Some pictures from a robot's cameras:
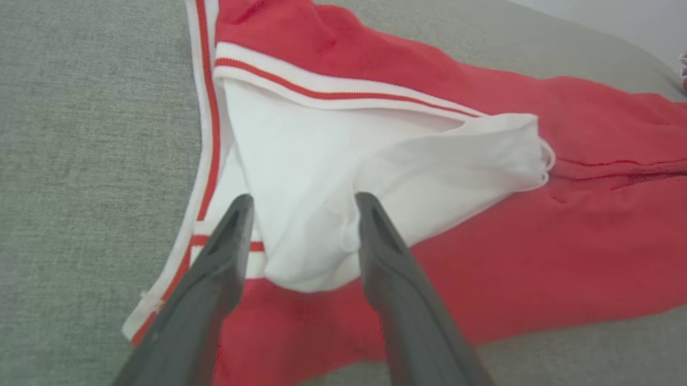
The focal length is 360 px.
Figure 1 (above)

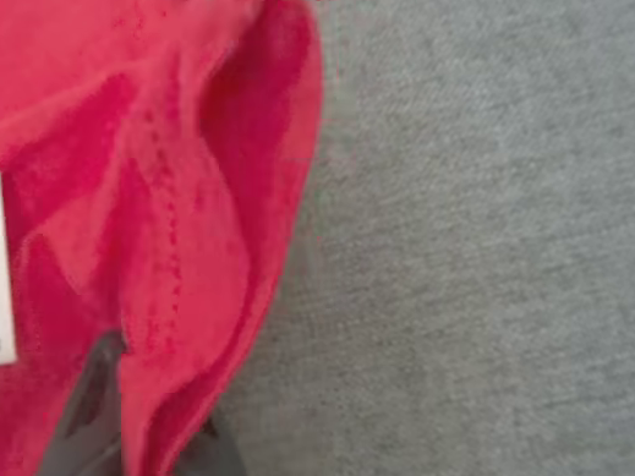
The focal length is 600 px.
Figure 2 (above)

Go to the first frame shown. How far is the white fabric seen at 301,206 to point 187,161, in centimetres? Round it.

5 centimetres

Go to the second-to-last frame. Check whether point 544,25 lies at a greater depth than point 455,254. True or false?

True

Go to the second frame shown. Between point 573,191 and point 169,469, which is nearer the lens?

Point 169,469

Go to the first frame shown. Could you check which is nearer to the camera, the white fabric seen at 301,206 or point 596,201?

The white fabric seen at 301,206

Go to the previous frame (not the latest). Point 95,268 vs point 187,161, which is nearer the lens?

Point 95,268

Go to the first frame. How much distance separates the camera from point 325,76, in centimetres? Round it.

17 centimetres

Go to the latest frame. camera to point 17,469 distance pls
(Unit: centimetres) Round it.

9 centimetres

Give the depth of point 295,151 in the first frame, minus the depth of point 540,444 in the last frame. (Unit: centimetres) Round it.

5 centimetres

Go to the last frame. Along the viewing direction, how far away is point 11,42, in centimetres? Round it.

11 centimetres

